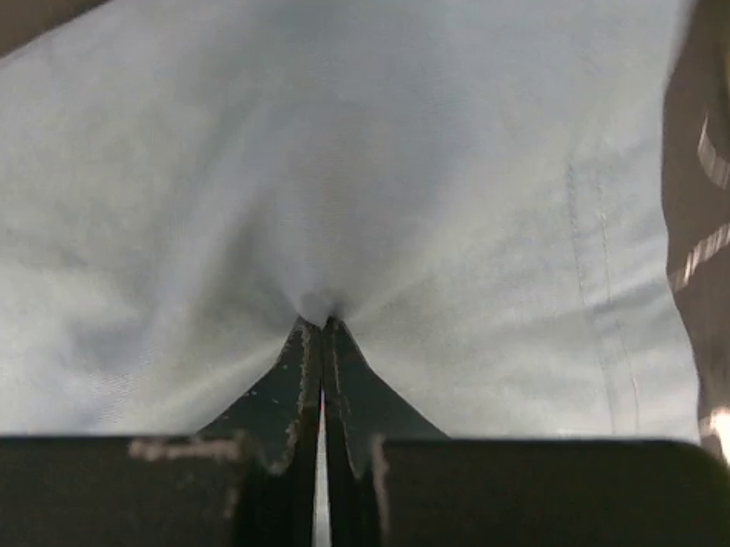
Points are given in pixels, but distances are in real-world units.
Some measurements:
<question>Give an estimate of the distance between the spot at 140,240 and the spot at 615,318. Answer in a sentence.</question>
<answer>The distance from the spot at 140,240 to the spot at 615,318 is 12.7 cm.</answer>
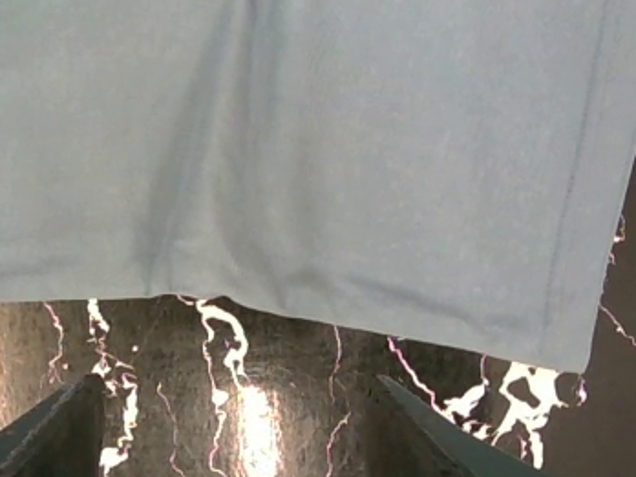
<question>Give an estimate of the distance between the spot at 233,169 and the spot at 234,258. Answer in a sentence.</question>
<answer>The distance from the spot at 233,169 to the spot at 234,258 is 3.8 cm.</answer>
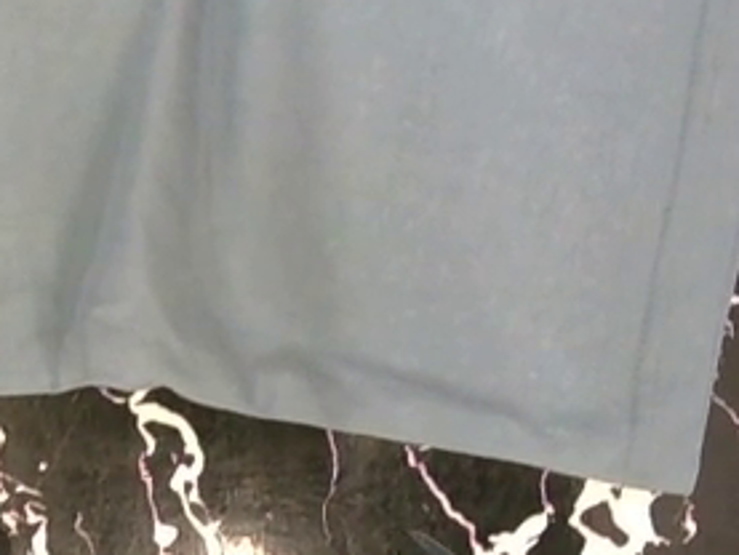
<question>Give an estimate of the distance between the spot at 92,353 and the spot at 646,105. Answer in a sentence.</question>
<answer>The distance from the spot at 92,353 to the spot at 646,105 is 18.0 cm.</answer>
